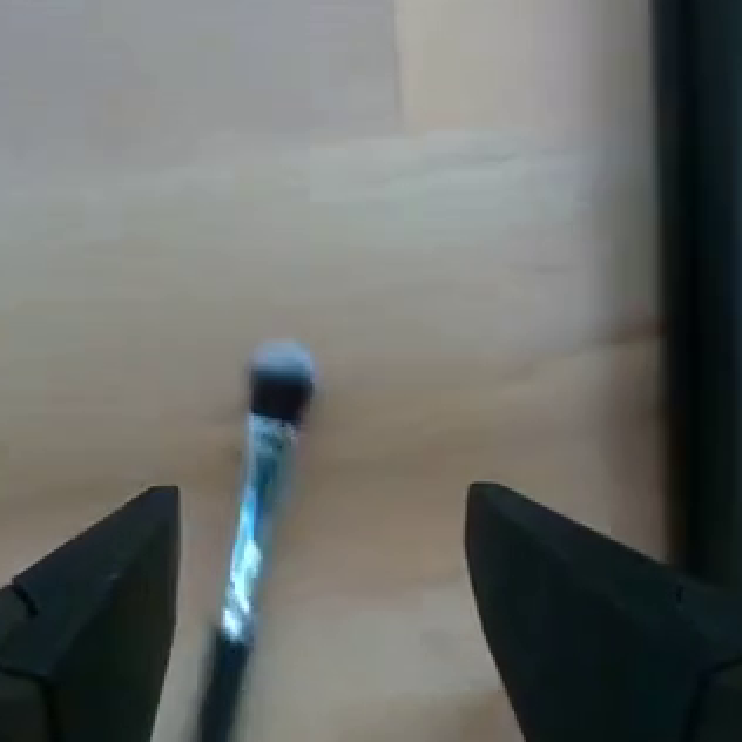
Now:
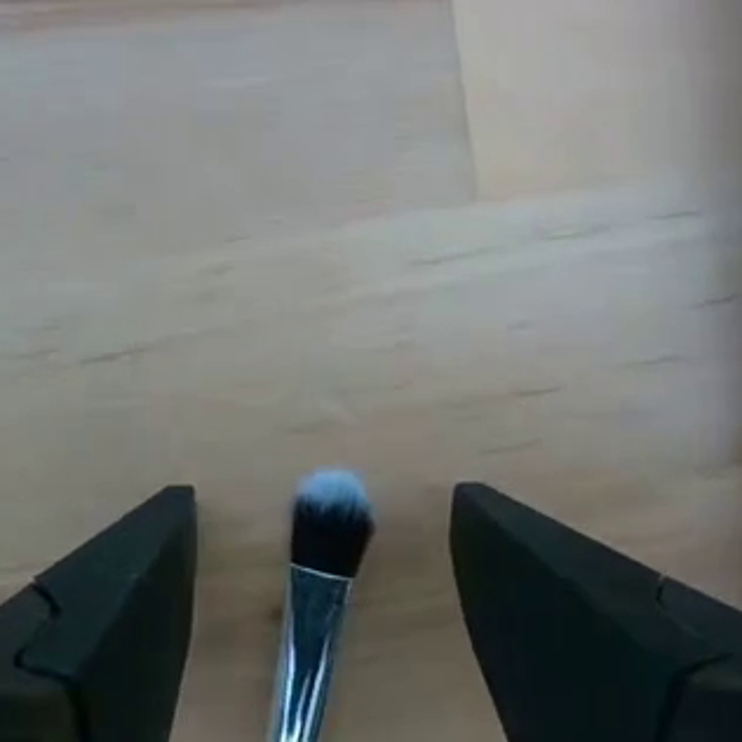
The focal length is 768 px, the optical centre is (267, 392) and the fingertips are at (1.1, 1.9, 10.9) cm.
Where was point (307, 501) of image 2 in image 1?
[263, 369]
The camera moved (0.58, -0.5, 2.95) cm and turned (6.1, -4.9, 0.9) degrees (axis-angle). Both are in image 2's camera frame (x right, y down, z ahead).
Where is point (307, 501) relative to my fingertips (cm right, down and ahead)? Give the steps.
In image 1: (263, 369)
Lens distortion: small
Corrected for the turn = (263, 369) rotated by (-6.1, 4.9, -0.9) degrees = (329, 451)
Parallax in y = 451 − 501 = -50 px
Pixels from centre = 451 − 392 = 59 px
Depth = (focal length × move down − pixels from centre × move ahead) ÷ parallax = (768 × (-0.5) − 59 × 2.95) ÷ (-50) = (-384 − 174.05) ÷ (-50) = -558.05 ÷ (-50) = 11.2 cm
Right of the camera = (x − centre x) × depth ÷ focal length = (307 − 267) × 11.2 ÷ 768 = 0.6 cm
Down from the camera = (y − centre y) × depth ÷ focal length = (501 − 392) × 11.2 ÷ 768 = 1.6 cm
From the fingertips = (right, down, depth) − fingertips = (0.6, 1.6, 11.2) − (1.1, 1.9, 10.9) = (-0.5, -0.3, 0.3) cm
Would the fingertips close on that exact spot? yes
